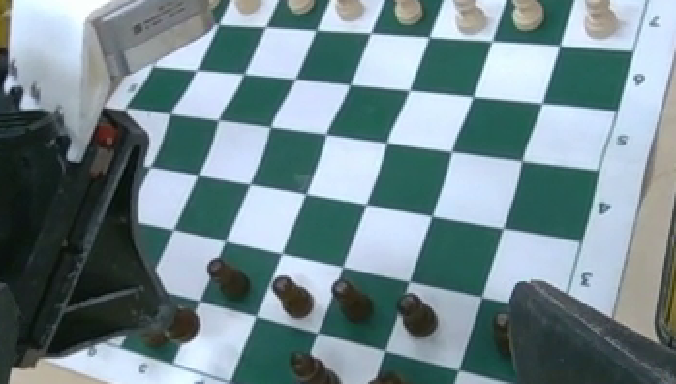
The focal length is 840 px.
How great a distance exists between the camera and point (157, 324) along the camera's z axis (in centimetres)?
37.2

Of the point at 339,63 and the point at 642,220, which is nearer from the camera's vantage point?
the point at 642,220

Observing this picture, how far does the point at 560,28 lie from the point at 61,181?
298 millimetres

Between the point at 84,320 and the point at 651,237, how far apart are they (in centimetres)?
25.5

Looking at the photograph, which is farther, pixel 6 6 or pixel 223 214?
pixel 6 6

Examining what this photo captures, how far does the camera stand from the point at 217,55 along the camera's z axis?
545 mm

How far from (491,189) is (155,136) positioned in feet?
0.71

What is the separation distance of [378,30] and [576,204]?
16.6cm

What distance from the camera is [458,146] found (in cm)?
45.1

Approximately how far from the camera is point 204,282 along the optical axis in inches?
18.21

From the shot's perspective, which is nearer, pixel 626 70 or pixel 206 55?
pixel 626 70

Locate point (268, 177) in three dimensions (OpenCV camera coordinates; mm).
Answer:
(-41, -8, 482)

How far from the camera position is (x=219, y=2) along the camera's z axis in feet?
1.87

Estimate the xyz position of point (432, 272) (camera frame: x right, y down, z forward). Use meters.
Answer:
(0.046, 0.040, 0.421)

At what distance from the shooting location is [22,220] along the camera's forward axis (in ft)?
0.92

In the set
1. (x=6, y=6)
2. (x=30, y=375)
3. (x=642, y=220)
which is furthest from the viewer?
(x=6, y=6)

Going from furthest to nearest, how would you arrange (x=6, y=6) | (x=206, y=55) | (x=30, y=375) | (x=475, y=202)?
(x=6, y=6) > (x=206, y=55) > (x=30, y=375) > (x=475, y=202)

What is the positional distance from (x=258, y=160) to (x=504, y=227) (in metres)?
0.15

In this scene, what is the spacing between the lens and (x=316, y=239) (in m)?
0.45

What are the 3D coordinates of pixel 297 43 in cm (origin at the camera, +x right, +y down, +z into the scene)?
(-2.6, -9.2, 52.6)

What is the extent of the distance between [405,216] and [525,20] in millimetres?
128

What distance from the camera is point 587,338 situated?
0.12 metres

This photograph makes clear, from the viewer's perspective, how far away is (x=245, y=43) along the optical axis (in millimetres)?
542
